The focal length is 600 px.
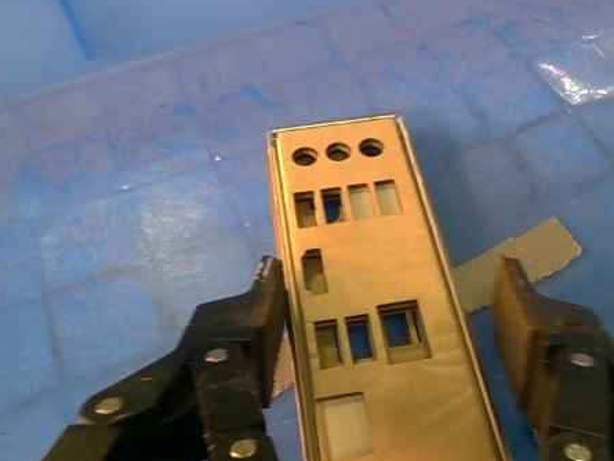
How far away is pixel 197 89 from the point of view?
9.33 inches

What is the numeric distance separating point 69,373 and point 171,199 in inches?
2.53

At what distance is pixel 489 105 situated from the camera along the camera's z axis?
22.1 cm

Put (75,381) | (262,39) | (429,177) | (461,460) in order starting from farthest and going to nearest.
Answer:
(262,39), (429,177), (75,381), (461,460)

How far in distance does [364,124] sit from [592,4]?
0.13 metres

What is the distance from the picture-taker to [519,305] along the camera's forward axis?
0.14 metres

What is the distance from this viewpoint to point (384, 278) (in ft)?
0.54

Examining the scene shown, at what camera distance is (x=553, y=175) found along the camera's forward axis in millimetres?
199

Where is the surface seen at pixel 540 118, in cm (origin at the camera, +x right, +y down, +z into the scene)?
(8.6, -4.1, 21.6)

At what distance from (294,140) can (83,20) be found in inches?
3.84

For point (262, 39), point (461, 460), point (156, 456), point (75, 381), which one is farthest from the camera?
point (262, 39)

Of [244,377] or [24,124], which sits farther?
[24,124]

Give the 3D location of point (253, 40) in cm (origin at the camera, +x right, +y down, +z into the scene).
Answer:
(-2.1, -7.7, 25.2)

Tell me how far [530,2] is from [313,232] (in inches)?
6.31

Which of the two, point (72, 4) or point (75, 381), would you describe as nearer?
point (75, 381)

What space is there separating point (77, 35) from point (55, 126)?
0.115ft

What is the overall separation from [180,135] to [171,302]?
70 mm

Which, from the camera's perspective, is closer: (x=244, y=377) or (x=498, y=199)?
(x=244, y=377)

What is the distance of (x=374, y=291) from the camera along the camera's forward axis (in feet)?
0.53

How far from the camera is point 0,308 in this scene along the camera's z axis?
18.6 cm

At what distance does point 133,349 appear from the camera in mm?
173

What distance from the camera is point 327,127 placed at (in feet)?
0.65

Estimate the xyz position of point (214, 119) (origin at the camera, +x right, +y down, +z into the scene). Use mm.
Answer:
(-33, -40, 227)
